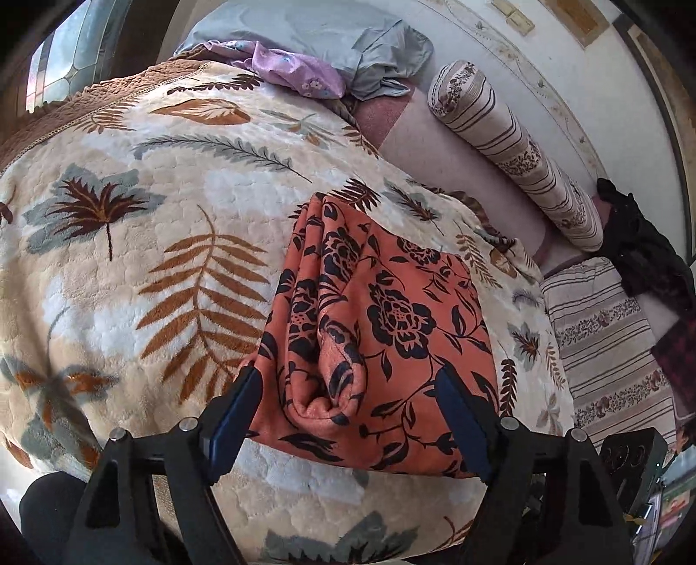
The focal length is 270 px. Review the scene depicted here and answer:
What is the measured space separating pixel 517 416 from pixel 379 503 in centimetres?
29.4

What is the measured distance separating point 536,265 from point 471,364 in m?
0.747

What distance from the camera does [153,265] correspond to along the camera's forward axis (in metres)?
0.163

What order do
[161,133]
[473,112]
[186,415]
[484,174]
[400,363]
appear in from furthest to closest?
[484,174]
[473,112]
[161,133]
[400,363]
[186,415]

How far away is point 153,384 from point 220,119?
388 millimetres

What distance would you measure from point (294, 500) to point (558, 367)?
2.399 ft

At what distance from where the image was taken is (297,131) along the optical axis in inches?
16.20

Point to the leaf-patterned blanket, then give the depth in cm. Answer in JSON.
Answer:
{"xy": [130, 226], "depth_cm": 16.2}

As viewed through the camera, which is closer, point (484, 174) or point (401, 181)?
point (401, 181)

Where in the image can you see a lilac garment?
(296, 70)

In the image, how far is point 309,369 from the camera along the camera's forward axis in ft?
0.496

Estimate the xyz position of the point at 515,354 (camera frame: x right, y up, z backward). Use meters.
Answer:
(0.322, -0.107, -0.430)

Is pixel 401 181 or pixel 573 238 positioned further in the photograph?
pixel 573 238

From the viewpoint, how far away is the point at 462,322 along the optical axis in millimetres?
252

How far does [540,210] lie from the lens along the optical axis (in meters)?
0.656

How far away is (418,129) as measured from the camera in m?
0.543

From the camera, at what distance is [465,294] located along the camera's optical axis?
287 mm

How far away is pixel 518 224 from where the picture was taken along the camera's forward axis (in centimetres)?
67.0

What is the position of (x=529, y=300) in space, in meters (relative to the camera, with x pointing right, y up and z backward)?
(0.512, -0.004, -0.623)

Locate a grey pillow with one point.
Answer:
[313, 34]
